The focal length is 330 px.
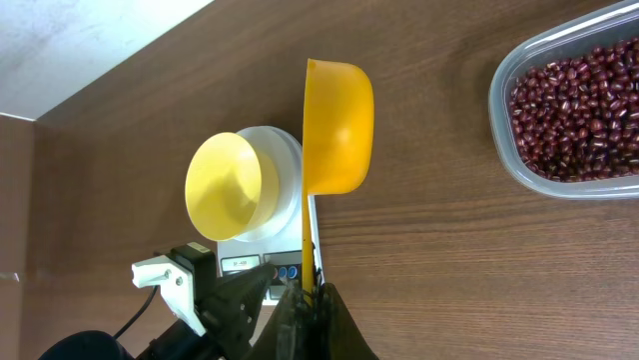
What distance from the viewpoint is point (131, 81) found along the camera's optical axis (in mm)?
650

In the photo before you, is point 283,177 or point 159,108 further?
point 159,108

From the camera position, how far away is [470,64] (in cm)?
31.7

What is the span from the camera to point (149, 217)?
563 mm

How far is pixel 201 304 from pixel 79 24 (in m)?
0.562

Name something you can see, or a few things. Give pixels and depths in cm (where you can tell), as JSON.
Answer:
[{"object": "small dark reddish-brown beans", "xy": [584, 100], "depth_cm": 23.1}, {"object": "clear rounded-square plastic container", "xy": [501, 111]}, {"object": "yellow plastic scoop", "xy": [338, 124], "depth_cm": 10.6}]

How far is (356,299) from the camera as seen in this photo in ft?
1.145

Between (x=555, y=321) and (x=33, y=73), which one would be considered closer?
(x=555, y=321)

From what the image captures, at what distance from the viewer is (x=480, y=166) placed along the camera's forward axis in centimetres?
30.1

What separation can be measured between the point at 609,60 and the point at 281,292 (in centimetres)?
36.1

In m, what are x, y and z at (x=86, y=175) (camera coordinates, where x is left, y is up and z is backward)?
(0.503, 0.010, -0.702)

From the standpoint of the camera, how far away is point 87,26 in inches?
22.50

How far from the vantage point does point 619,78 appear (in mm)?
219

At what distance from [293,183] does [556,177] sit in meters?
0.242

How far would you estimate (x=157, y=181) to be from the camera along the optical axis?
1.842ft

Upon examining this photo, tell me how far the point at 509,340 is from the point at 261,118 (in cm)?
37.3

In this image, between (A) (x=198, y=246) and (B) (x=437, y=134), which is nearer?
(A) (x=198, y=246)

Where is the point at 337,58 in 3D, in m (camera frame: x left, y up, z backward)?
(-0.026, 0.149, -0.398)
